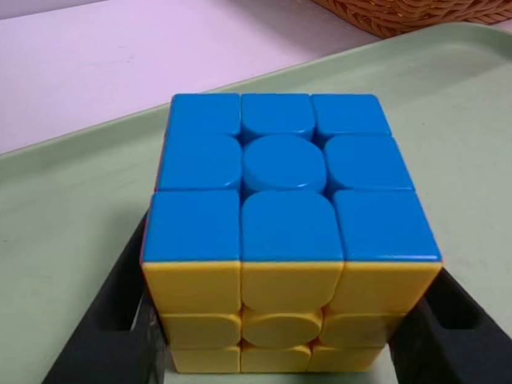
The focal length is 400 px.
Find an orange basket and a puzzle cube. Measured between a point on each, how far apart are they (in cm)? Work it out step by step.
Orange basket: pixel (385, 17), depth: about 24.8 cm
Puzzle cube: pixel (292, 255), depth: about 7.6 cm
Difference in the image plane: about 16.0 cm
Depth difference = 24.8 - 7.6 = 17.2 cm
Total distance = sqrt(difference in the image plane^2 + depth difference^2) = sqrt(16.0^2 + 17.2^2) = 23.5 cm
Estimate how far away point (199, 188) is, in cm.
8.8
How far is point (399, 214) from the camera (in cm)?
8.3
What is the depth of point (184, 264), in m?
0.076
